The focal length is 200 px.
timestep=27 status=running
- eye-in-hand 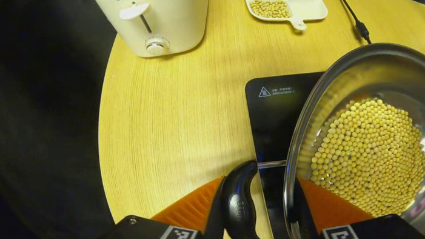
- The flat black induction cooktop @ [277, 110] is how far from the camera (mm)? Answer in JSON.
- {"result_mm": 191}
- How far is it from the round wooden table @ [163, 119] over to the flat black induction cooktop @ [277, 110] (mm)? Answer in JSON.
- {"result_mm": 140}
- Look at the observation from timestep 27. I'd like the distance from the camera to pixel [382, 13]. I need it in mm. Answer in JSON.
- {"result_mm": 249}
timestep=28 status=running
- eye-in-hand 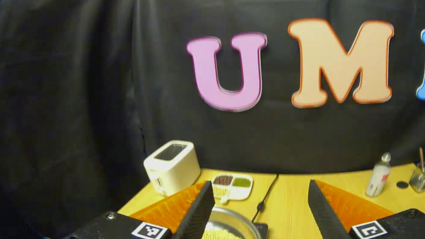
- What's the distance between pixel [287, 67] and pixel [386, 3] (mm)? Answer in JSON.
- {"result_mm": 439}
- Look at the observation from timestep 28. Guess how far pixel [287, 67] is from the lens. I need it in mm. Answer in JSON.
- {"result_mm": 544}
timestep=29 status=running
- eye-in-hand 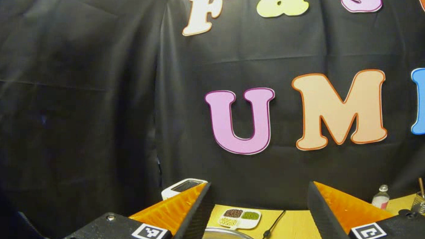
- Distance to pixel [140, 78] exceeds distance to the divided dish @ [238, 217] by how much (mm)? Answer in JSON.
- {"result_mm": 261}
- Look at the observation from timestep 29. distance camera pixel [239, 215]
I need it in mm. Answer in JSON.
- {"result_mm": 692}
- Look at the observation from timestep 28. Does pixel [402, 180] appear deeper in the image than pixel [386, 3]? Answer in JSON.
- {"result": true}
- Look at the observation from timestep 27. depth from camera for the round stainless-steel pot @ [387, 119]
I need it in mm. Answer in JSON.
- {"result_mm": 158}
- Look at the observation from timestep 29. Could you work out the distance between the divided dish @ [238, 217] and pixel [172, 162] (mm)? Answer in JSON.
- {"result_mm": 450}
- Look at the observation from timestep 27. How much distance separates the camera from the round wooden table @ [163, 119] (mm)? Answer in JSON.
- {"result_mm": 242}
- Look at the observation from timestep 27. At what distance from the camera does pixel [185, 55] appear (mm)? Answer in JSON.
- {"result_mm": 264}
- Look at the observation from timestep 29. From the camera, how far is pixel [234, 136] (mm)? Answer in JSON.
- {"result_mm": 779}
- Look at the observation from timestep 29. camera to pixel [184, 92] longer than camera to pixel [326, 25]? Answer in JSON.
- {"result": true}
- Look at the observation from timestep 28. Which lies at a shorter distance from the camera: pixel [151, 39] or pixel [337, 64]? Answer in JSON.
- {"result": "pixel [337, 64]"}
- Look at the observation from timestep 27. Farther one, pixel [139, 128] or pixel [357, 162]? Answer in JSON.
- {"result": "pixel [139, 128]"}
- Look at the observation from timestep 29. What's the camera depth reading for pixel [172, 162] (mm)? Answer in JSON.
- {"result_mm": 958}
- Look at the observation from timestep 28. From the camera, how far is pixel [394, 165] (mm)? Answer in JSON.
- {"result_mm": 480}
